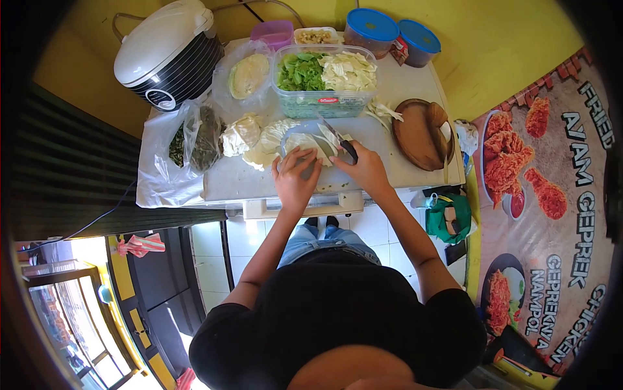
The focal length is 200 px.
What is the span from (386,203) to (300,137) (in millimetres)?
229

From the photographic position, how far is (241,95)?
40.7cm

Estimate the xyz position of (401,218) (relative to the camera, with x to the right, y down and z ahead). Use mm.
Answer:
(170, 52, 367)

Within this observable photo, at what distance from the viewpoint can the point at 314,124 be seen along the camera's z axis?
437 mm

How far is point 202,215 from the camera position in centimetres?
98.6

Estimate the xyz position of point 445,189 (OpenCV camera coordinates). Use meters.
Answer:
(0.976, -0.018, 1.265)

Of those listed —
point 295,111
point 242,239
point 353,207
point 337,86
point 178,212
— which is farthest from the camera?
point 242,239

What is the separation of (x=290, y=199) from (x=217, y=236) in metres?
1.14

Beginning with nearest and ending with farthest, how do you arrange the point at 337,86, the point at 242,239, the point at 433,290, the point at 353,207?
the point at 433,290
the point at 337,86
the point at 353,207
the point at 242,239

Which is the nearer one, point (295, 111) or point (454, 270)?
point (295, 111)

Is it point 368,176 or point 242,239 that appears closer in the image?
point 368,176

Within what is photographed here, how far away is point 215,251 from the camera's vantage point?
1264 mm

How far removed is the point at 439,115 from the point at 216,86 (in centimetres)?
55.3

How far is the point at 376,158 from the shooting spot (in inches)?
14.41

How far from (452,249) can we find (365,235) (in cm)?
82.8

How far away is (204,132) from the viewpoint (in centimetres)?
38.5

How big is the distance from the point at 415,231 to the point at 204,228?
1.36 metres

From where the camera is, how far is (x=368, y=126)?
44.4 cm

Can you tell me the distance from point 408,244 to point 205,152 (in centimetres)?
47.6

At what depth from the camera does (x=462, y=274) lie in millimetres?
1310

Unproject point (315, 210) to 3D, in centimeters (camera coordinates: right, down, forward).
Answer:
(-0.1, 4.3, 46.7)

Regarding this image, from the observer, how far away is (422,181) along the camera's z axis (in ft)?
1.50

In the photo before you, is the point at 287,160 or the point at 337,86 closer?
the point at 337,86
